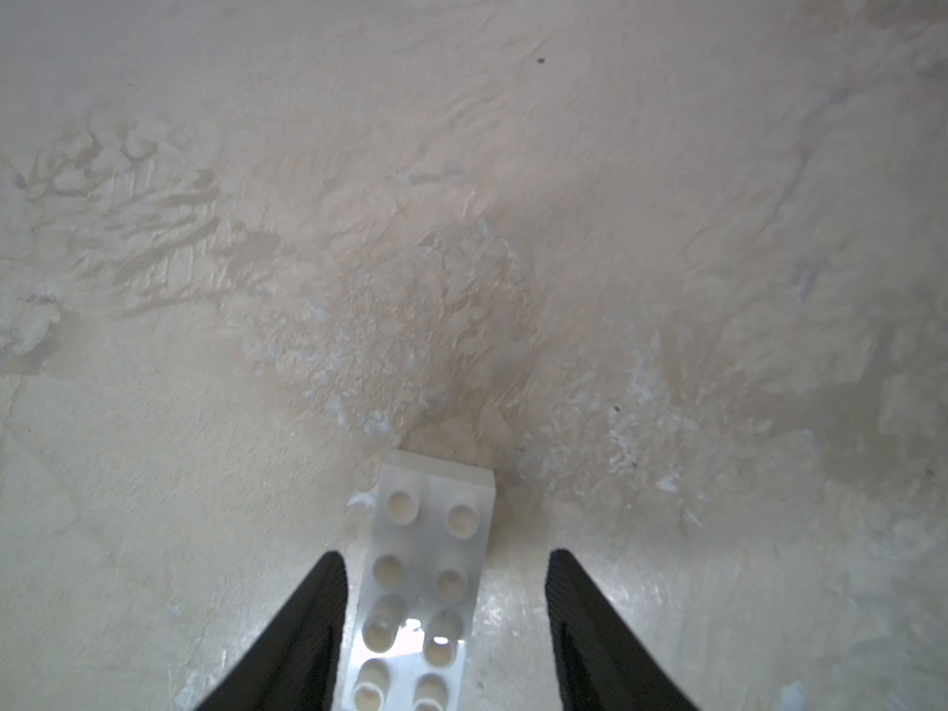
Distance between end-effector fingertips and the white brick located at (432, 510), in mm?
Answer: 17 mm
